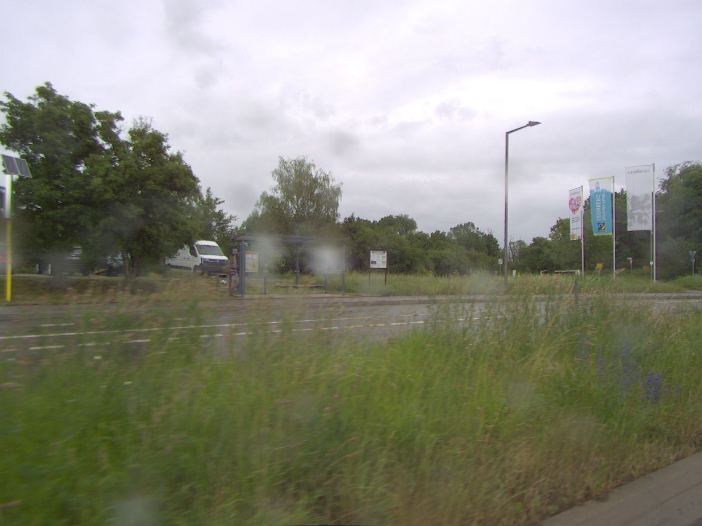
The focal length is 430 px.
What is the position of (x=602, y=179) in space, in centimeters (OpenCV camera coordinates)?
(1821, -580, 3236)

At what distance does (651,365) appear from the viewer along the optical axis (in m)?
4.40

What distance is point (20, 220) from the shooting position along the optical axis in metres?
13.4

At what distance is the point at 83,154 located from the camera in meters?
13.4

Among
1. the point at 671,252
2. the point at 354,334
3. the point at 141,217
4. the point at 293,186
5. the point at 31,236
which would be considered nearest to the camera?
the point at 354,334

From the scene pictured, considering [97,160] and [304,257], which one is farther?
[304,257]

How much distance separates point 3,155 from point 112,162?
3295 mm

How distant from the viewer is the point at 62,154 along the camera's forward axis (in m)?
13.9

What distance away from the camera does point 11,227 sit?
1307cm

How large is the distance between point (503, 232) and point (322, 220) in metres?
23.5

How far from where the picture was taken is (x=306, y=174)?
130 feet

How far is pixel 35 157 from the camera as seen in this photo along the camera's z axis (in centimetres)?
1409

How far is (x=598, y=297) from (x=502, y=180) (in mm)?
19728

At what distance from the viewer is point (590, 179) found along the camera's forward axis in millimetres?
32714

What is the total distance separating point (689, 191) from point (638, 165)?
6756 cm

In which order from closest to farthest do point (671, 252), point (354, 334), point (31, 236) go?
point (354, 334)
point (31, 236)
point (671, 252)

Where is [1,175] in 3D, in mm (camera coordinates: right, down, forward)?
(-9962, -2383, 11898)

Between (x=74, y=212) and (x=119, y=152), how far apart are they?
8.55 feet

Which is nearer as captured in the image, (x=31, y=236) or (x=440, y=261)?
(x=31, y=236)

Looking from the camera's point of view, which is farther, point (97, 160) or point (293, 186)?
point (293, 186)

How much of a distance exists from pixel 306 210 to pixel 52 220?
28.3 meters

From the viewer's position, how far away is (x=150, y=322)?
3.22 meters

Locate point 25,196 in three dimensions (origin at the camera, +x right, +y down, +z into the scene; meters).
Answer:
(-10.31, -2.02, 13.22)
